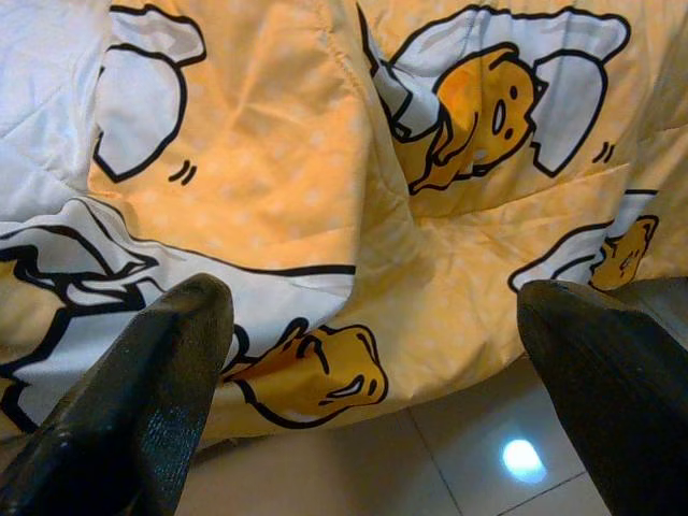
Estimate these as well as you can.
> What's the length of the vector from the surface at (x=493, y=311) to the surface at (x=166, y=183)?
31.8 centimetres
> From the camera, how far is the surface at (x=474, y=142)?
40.4 centimetres
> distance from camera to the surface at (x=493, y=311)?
43.1 centimetres
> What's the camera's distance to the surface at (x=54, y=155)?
33.2 centimetres
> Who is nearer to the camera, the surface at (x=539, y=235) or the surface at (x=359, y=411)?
the surface at (x=359, y=411)
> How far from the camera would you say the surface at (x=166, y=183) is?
33.7 centimetres
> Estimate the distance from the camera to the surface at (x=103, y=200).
32.3 centimetres
